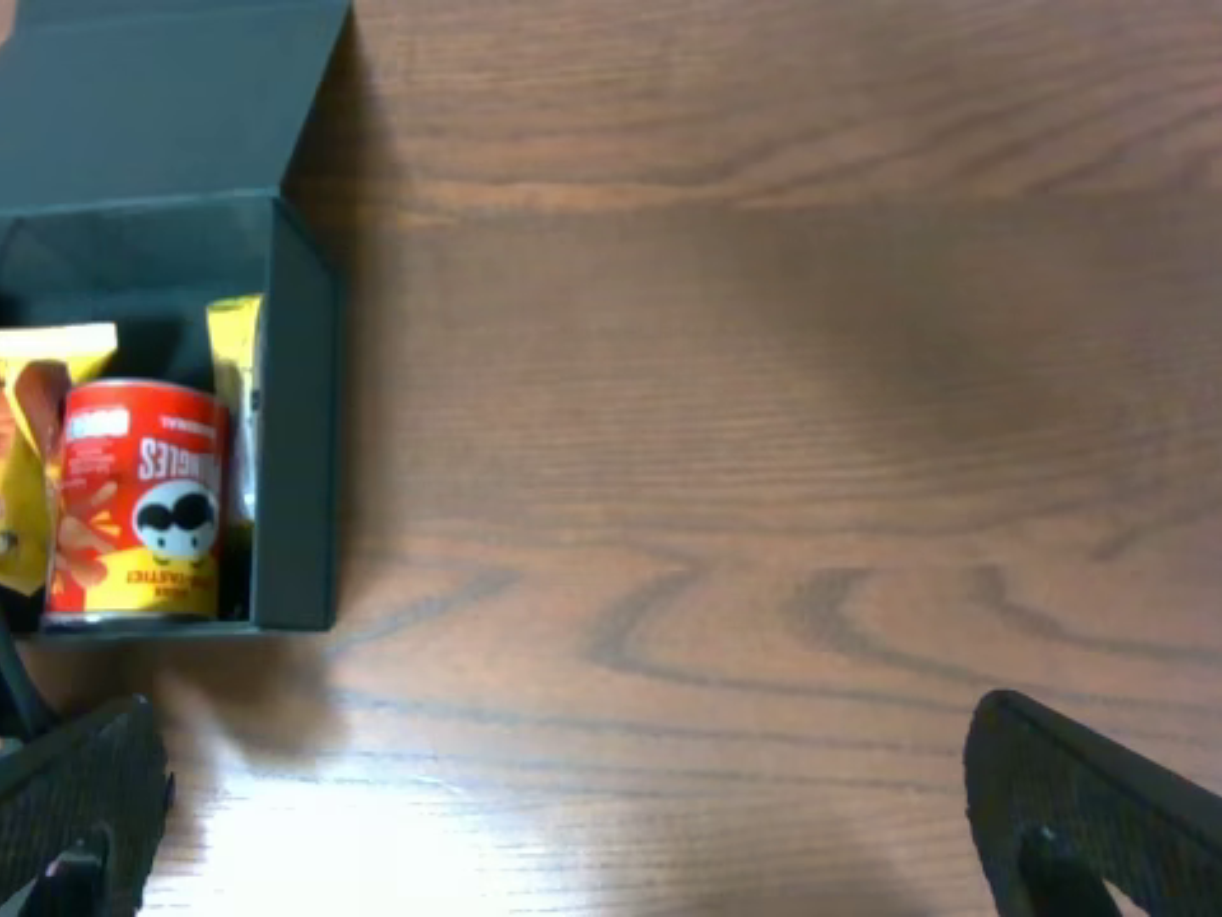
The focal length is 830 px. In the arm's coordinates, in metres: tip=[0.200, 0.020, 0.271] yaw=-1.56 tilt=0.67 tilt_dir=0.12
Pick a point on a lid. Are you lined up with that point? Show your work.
Lid: pixel (133, 103)
Going straight down, the gripper lands at: (608, 684)
Error right in the picture ≈ -0.221 m
Error up in the picture ≈ 0.265 m
Picture right, in the arm's axes = (cos(yaw), sin(yaw)) = (cos(-1.56), sin(-1.56)) = (0.011, -1.000)
Picture up, in the arm's axes = (-sin(yaw), cos(yaw)) = (1.000, 0.011)
Move = error right × picture right + error up × picture up = -0.221 × (0.011, -1.000) + 0.265 × (1.000, 0.011) = (0.263, 0.224) m
New position = tip + move = (0.200, 0.020) + (0.263, 0.224) = (0.463, 0.244) m
Length of the move = √(0.263² + 0.224²) = 0.345 m
Lined up (within 0.02 m)? 0.345 ≥ 0.02, so no
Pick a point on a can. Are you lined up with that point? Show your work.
Can: pixel (143, 429)
Going straight down, the gripper lands at: (608, 684)
Error right in the picture ≈ -0.193 m
Error up in the picture ≈ 0.103 m
Picture right, in the arm's axes = (cos(yaw), sin(yaw)) = (cos(-1.56), sin(-1.56)) = (0.011, -1.000)
Picture up, in the arm's axes = (-sin(yaw), cos(yaw)) = (1.000, 0.011)
Move = error right × picture right + error up × picture up = -0.193 × (0.011, -1.000) + 0.103 × (1.000, 0.011) = (0.101, 0.194) m
New position = tip + move = (0.200, 0.020) + (0.101, 0.194) = (0.301, 0.214) m
Length of the move = √(0.101² + 0.194²) = 0.219 m
Lined up (within 0.02 m)? 0.219 ≥ 0.02, so no
